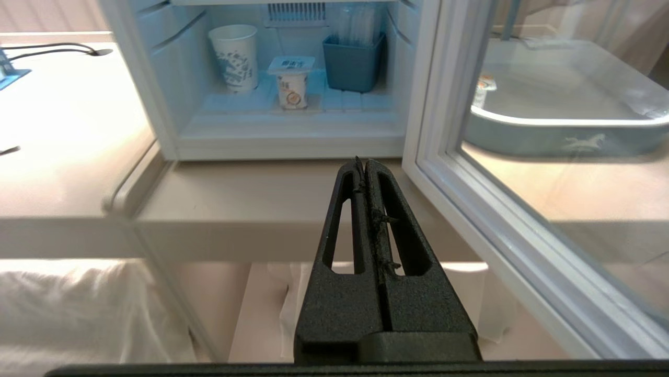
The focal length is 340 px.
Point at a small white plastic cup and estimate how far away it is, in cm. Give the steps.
Pixel: (233, 37)
Opposite edges: (232, 24), (234, 90)
Apparent size = sqrt((234 - 232)^2 + (90 - 24)^2) = 66 px
Physical size: about 10.0 cm
Distance = focal length * physical size / apparent size = 340 * 10.0 / 66 = 51.5 cm
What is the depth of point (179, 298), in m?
0.58
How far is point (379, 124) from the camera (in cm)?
48.2
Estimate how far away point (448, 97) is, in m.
0.35
